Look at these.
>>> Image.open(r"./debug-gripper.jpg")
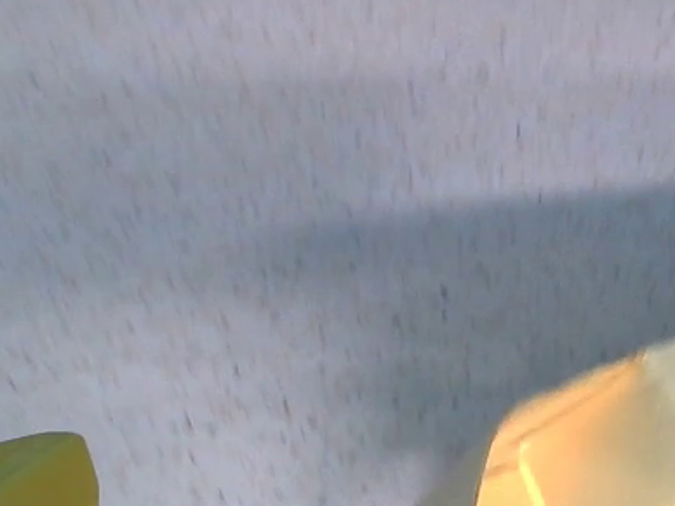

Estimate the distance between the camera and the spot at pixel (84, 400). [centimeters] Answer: 29.4 cm
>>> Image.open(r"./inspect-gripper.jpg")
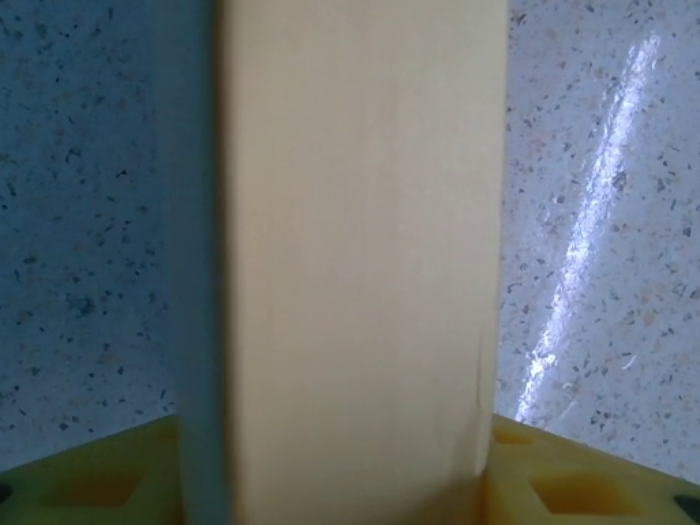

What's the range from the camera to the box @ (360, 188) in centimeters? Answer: 5.5 cm
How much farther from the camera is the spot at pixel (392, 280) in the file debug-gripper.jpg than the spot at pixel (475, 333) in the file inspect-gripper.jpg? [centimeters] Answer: 25.6 cm
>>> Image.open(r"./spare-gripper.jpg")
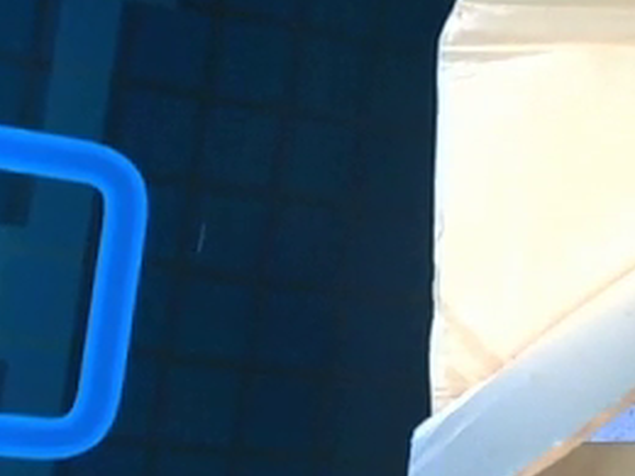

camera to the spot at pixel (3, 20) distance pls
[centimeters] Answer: 39.7 cm
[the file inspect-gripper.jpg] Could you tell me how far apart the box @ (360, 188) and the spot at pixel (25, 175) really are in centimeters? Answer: 14.3 cm
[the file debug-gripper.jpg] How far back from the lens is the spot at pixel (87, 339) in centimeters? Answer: 30.4 cm
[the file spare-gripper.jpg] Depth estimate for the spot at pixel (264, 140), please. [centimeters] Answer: 41.9 cm
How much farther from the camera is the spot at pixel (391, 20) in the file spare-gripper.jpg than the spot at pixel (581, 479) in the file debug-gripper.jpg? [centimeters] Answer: 25.1 cm
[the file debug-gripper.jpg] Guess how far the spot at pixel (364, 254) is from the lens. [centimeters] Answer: 32.2 cm
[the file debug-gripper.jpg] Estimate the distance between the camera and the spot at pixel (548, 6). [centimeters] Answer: 39.0 cm
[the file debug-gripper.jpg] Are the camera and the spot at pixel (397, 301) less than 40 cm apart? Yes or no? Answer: Yes
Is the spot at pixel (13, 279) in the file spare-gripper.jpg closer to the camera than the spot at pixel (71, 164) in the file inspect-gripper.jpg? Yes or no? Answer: No
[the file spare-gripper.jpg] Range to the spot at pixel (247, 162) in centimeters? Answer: 41.8 cm
